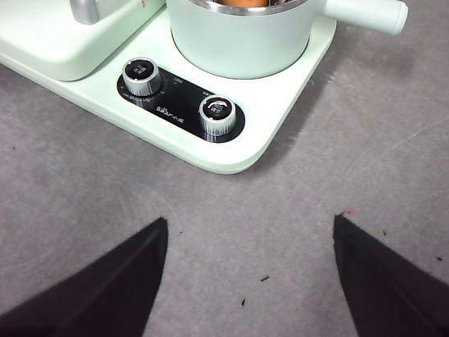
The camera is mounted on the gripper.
Gripper needs to face the lid located at <35, 32>. What's the shift across and up/down in centimetres? Roughly is fine.
=> Translate 20 cm to the left and 4 cm up.
How far do you have to raise or lower the gripper, in its own frame, to point straight at the pot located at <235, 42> in centimetres? Roughly is fine.
=> Around 4 cm up, I think.
Estimate how much forward motion is left before the fingertips draw even with the lid located at <35, 32>. Use centimetres. Roughly is fine.
=> Close to 25 cm.
What is the forward (approach-axis) distance from the jaw tips to the pot in centimetres? Roughly is fine.
=> About 24 cm along the axis.
